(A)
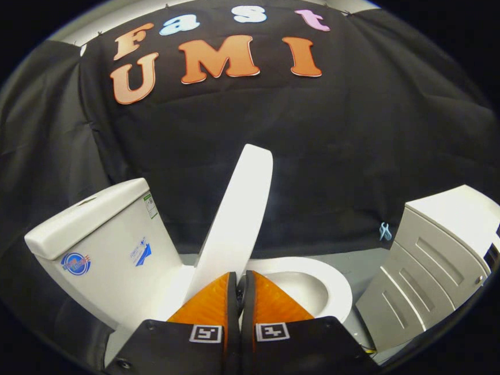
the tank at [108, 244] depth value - 25.3 centimetres.
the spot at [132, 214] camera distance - 33.7 centimetres.
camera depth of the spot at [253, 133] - 87.5 centimetres.
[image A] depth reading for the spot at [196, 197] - 100.2 centimetres.
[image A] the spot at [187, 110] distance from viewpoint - 82.6 centimetres.
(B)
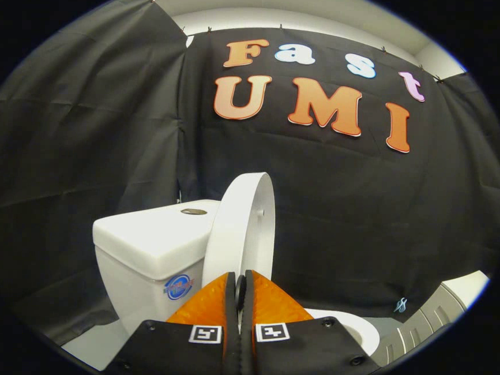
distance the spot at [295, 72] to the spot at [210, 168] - 82.6 centimetres.
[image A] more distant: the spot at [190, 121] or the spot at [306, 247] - The spot at [306, 247].
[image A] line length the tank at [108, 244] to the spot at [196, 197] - 75.2 centimetres.
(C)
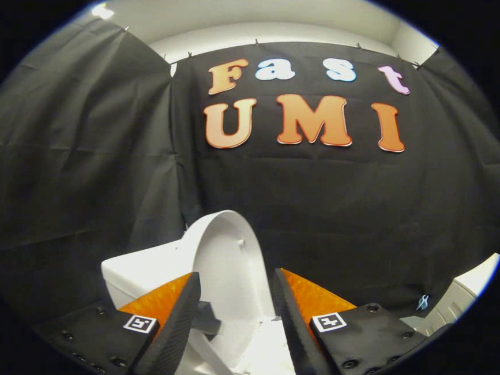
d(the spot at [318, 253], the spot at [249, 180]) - 57.7 centimetres.
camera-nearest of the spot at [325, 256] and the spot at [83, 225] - The spot at [83, 225].
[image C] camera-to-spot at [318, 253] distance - 87.4 centimetres.
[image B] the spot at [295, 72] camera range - 88.0 centimetres.
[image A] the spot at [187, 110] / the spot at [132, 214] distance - 70.2 centimetres.
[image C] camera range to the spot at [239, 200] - 102.6 centimetres.
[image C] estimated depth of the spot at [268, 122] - 98.2 centimetres.
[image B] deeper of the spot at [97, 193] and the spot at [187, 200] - The spot at [187, 200].
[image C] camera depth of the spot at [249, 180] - 100.9 centimetres.
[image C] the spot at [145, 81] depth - 92.6 centimetres.
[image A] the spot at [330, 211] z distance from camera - 102.3 centimetres.
